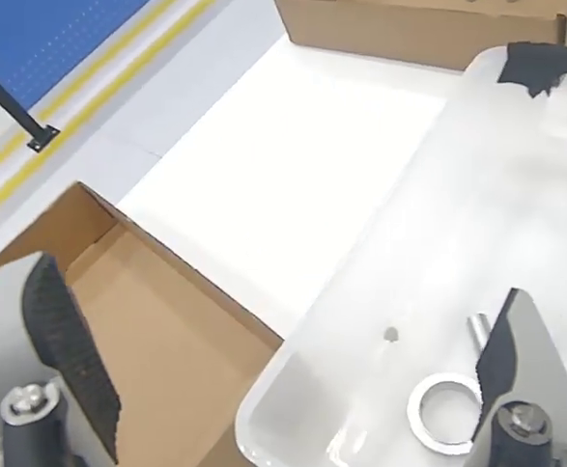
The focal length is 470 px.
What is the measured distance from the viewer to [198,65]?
183.6 cm

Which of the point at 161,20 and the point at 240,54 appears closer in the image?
the point at 240,54

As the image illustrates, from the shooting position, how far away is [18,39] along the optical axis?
1.75 m

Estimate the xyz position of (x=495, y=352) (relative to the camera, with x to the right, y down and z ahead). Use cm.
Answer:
(5.0, 2.8, 11.0)

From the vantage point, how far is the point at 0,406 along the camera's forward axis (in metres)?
0.08

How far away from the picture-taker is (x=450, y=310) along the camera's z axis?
1.056ft

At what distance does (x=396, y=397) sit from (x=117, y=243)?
317 millimetres

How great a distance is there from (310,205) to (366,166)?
0.196 ft

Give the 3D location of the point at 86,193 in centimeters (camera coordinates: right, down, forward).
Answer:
(-20.7, -4.3, 47.6)

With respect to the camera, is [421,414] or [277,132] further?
[277,132]

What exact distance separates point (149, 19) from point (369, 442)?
2201 millimetres

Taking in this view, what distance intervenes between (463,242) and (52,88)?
198.5 centimetres

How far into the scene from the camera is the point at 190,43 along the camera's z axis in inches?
76.85

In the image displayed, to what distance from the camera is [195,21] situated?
205.8cm

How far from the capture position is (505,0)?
0.49 meters

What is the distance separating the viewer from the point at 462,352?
0.30m

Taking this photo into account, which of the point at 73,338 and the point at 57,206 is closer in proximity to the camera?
the point at 73,338
